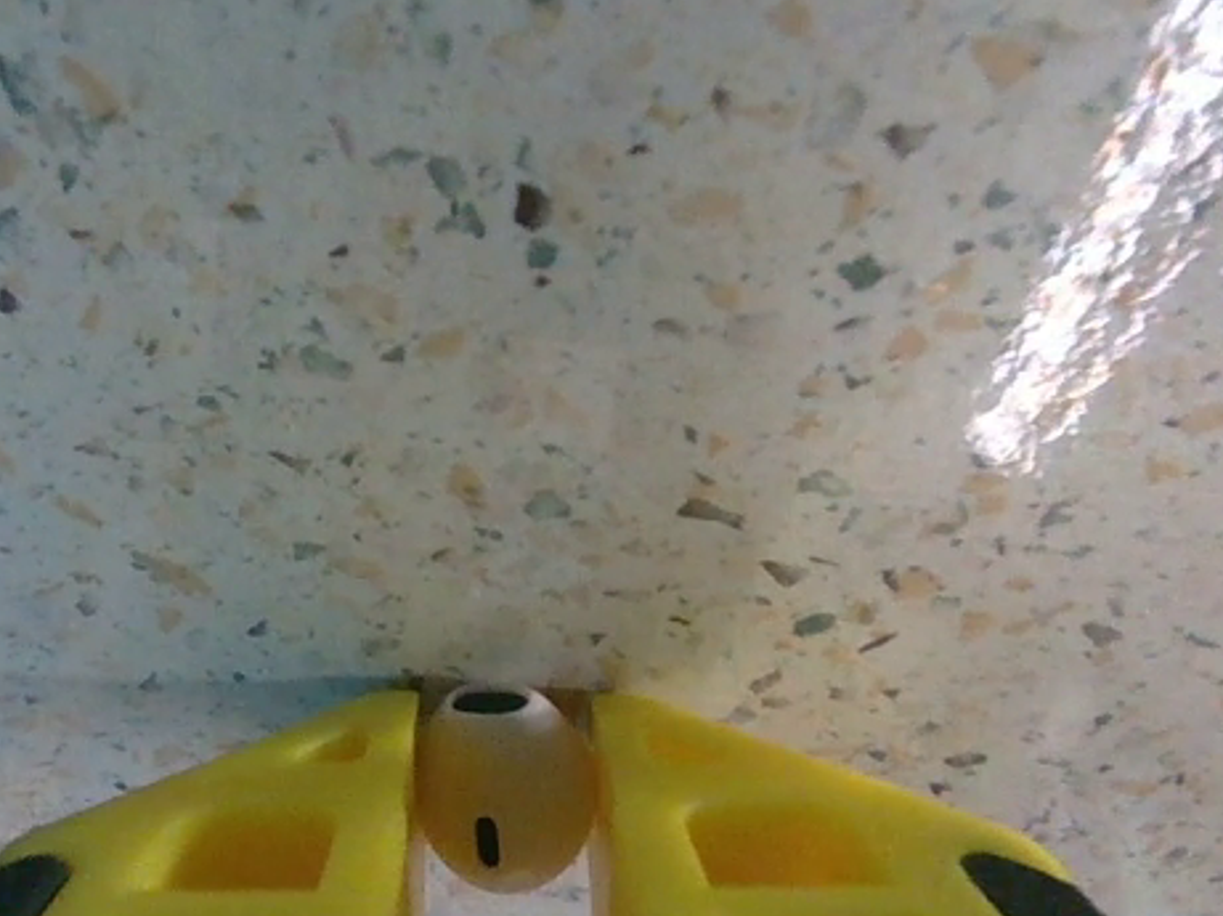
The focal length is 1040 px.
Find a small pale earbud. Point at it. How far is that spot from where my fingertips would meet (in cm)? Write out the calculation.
Where the fingertips would meet: pixel (507, 747), depth ~ 9.3 cm
Small pale earbud: pixel (502, 760), depth ~ 8.2 cm
Forward = object depth - fingertip depth = 8.2 - 9.3 = -1.1 cm
Right of the fingertips ~ -0.1 cm
Down from the fingertips ~ -0.3 cm
Distance = sqrt(forward**2 + right**2 + down**2) = sqrt((-1.1)**2 + (-0.1)**2 + (-0.3)**2) = 1.1 cm
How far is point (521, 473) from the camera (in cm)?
7.4
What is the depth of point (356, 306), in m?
0.067
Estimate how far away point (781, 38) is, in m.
0.054
